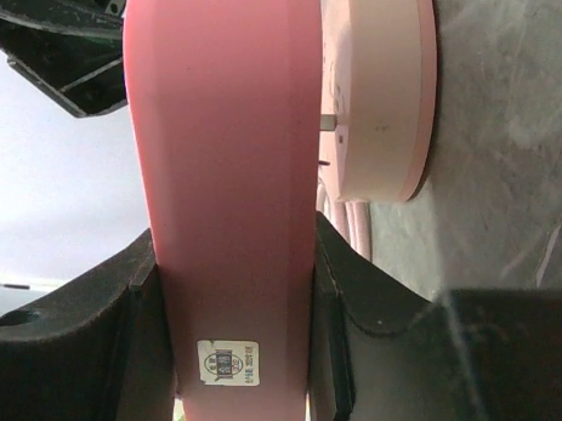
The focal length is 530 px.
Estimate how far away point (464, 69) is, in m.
0.151
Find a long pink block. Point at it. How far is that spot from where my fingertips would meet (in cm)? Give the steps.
Where the fingertips would meet: at (250, 217), depth ≈ 14.9 cm
Long pink block: at (223, 27), depth ≈ 8.0 cm
Forward = object depth - fingertip depth = 8.0 - 14.9 = -6.9 cm
Right of the fingertips ≈ -0.1 cm
Down from the fingertips ≈ -3.8 cm
Total distance = √(forward² + right² + down²) = √((-6.9)² + (-0.1)² + (-3.8)²) = 7.9 cm
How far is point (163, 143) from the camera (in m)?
0.086
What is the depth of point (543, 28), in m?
0.108
